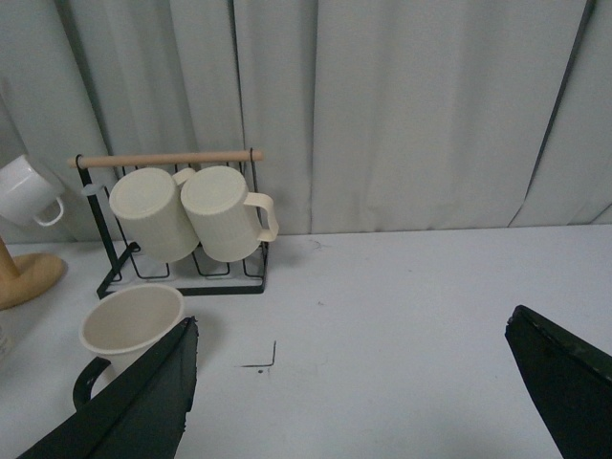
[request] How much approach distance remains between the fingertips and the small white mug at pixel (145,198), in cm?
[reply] about 30.3 cm
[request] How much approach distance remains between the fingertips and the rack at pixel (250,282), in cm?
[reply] about 34.4 cm
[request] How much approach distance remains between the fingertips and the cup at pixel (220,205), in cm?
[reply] about 29.5 cm
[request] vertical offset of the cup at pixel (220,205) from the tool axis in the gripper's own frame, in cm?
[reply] 10.9 cm down
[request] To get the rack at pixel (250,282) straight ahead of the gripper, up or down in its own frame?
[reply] down
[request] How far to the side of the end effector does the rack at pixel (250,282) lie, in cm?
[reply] 8.7 cm left
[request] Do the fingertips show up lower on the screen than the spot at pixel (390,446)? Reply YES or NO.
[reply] NO
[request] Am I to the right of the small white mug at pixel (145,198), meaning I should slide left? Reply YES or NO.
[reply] YES
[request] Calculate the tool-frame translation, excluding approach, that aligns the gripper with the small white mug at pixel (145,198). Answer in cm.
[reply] 18.5 cm left, then 10.4 cm down
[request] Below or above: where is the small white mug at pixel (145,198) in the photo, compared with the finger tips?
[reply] above
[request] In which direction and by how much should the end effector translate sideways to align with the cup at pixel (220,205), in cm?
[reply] 10.2 cm left
